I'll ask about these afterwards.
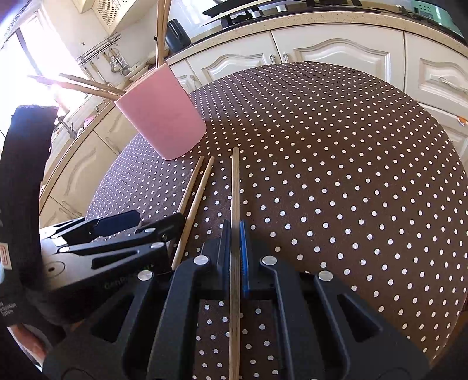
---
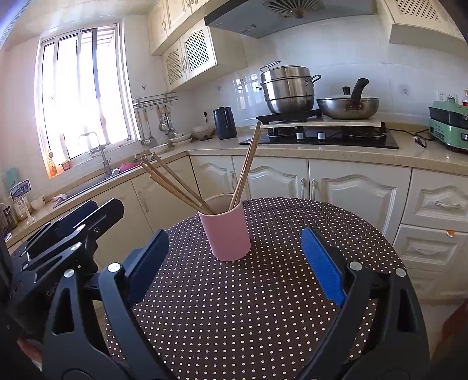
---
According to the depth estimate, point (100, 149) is 108.6cm from the camera.
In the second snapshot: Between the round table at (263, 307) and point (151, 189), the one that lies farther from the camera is point (151, 189).
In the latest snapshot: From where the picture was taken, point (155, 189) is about 104.0cm away.
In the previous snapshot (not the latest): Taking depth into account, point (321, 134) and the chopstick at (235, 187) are 9.6cm apart.
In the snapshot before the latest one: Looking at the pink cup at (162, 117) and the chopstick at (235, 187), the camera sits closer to the chopstick.
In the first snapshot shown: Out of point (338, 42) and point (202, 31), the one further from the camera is point (202, 31).
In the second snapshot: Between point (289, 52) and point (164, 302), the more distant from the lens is point (289, 52).
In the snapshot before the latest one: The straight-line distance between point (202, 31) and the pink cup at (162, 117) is 134.5cm.
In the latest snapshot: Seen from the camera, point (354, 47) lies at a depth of 66.7cm.
